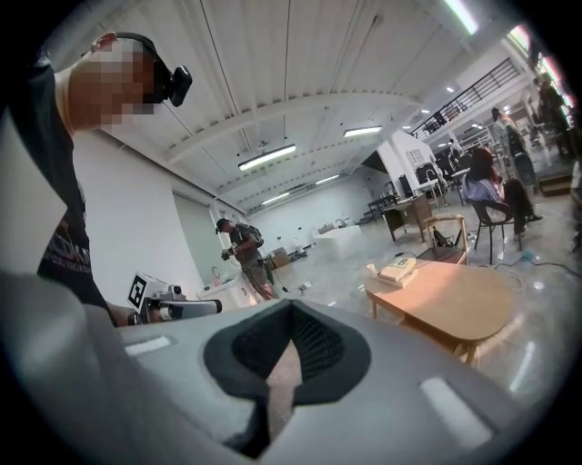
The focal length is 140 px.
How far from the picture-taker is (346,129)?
2903mm

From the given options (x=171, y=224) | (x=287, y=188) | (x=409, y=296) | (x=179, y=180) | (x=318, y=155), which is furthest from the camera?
(x=287, y=188)

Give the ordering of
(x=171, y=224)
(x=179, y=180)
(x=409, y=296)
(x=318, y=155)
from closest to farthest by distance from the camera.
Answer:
(x=409, y=296), (x=171, y=224), (x=179, y=180), (x=318, y=155)

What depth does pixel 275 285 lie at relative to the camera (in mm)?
3215

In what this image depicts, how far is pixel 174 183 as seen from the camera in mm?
1839

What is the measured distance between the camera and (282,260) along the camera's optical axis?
4902 mm

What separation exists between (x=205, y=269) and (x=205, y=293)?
28.85 inches

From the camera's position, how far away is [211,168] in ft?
8.082

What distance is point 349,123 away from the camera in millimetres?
2657

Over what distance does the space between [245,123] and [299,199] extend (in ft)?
11.363

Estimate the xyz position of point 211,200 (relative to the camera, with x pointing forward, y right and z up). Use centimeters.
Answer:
(321.1, -208.6, 82.2)

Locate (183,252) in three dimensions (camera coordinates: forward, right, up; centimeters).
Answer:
(157.9, -148.7, -28.8)

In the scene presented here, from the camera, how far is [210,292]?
5.028 feet

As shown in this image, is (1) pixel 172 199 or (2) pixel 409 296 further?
(1) pixel 172 199

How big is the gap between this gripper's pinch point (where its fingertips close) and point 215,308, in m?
0.155

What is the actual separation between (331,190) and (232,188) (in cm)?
350.1

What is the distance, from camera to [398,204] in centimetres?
213.7

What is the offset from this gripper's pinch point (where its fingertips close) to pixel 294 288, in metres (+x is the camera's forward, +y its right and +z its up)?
(2.557, 0.050, -1.093)

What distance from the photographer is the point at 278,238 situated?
4793 mm

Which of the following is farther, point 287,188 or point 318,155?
point 287,188

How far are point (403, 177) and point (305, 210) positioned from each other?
3.706 meters

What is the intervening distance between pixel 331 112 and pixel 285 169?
6.829 feet

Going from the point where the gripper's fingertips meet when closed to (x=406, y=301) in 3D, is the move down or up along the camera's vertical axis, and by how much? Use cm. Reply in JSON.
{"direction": "down", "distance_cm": 33.5}

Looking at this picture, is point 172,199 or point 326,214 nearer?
point 172,199

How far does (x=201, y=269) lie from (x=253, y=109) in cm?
257.6

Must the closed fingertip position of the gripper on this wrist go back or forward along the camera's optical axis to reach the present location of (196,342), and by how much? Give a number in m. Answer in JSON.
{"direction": "back", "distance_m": 0.063}

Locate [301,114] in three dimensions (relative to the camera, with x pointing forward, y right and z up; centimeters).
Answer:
(203.2, 16.9, 211.8)
